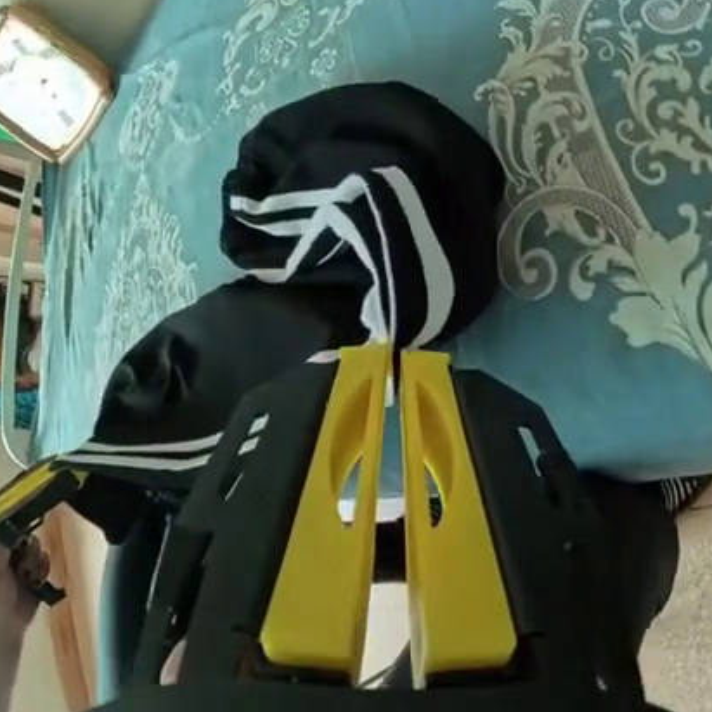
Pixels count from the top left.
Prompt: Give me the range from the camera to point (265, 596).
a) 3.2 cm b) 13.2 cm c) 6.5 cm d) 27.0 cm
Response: c

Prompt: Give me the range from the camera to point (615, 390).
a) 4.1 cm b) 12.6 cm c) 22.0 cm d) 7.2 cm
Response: c

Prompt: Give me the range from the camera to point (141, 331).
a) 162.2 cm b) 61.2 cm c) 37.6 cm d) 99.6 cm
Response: b

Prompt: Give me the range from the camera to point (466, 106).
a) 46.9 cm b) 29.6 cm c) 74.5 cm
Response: b

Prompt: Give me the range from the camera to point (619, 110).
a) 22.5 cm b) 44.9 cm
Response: a

